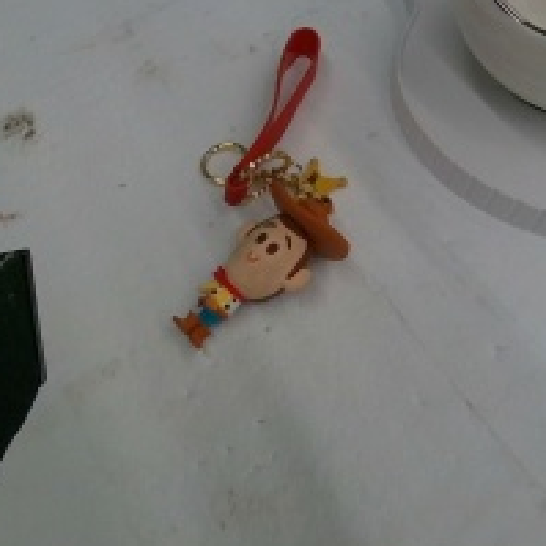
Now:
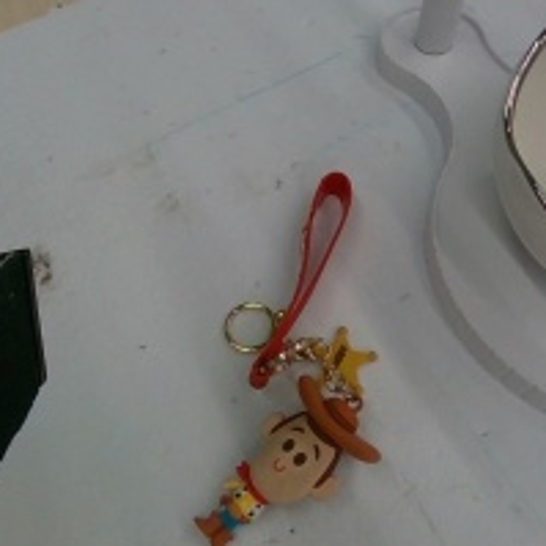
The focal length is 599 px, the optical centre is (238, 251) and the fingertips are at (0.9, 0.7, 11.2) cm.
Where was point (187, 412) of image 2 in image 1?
[166, 235]
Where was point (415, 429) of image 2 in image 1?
[384, 240]
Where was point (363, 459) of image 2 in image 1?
[334, 256]
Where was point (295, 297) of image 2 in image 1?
[267, 124]
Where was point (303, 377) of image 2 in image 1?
[275, 179]
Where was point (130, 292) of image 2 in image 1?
[110, 141]
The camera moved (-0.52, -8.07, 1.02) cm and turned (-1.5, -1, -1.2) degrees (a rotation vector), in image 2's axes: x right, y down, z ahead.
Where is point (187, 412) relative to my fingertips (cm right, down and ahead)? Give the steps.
Match in image 1: (166, 235)
Lens distortion: small
With the camera's turn undone = (166, 235) rotated by (1.5, 1, 1.2) degrees = (177, 218)
Parallax in y = 218 − 412 = -194 px
Pixels from centre = 218 − 251 = -33 px
Depth = (focal length × move down − pixels from centre × move ahead) ÷ parallax = (599 × (-8.07) − (-33) × 1.02) ÷ (-194) = (-4833.93 − (-33.66)) ÷ (-194) = -4800.27 ÷ (-194) = 24.7 cm
Right of the camera = (x − centre x) × depth ÷ focal length = (187 − 238) × 24.7 ÷ 599 = -2.1 cm
Down from the camera = (y − centre y) × depth ÷ focal length = (412 − 251) × 24.7 ÷ 599 = 6.6 cm
From the fingertips = (right, down, depth) − fingertips = (-2.1, 6.6, 24.7) − (0.9, 0.7, 11.2) = (-3.0, 5.9, 13.5) cm
Between the fingers? no
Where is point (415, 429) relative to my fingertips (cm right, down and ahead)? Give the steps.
Match in image 1: (384, 240)
Lens distortion: small
With the camera's turn undone = (384, 240) rotated by (1.5, 1, 1.2) degrees = (396, 227)
Parallax in y = 227 − 429 = -202 px
Pixels from centre = 227 − 251 = -24 px
Depth = (focal length × move down − pixels from centre × move ahead) ÷ parallax = (599 × (-8.07) − (-24) × 1.02) ÷ (-202) = (-4833.93 − (-24.48)) ÷ (-202) = -4809.45 ÷ (-202) = 23.8 cm
Right of the camera = (x − centre x) × depth ÷ focal length = (415 − 238) × 23.8 ÷ 599 = 7.0 cm
Down from the camera = (y − centre y) × depth ÷ focal length = (429 − 251) × 23.8 ÷ 599 = 7.1 cm
From the fingertips = (right, down, depth) − fingertips = (7.0, 7.1, 23.8) − (0.9, 0.7, 11.2) = (6.1, 6.4, 12.6) cm
Between the fingers? no
